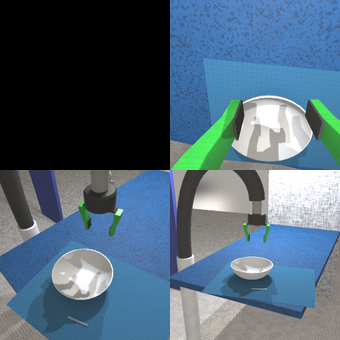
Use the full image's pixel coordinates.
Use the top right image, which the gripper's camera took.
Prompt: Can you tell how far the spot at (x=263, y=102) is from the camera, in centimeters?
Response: 26.1 cm

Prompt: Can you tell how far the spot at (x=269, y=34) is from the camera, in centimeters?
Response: 20.7 cm

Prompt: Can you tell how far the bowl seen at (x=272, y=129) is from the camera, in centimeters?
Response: 29.5 cm

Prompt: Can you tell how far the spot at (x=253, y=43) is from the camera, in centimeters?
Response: 21.7 cm

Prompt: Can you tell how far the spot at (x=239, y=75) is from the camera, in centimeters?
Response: 24.6 cm

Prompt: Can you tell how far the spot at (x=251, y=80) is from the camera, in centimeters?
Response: 24.8 cm

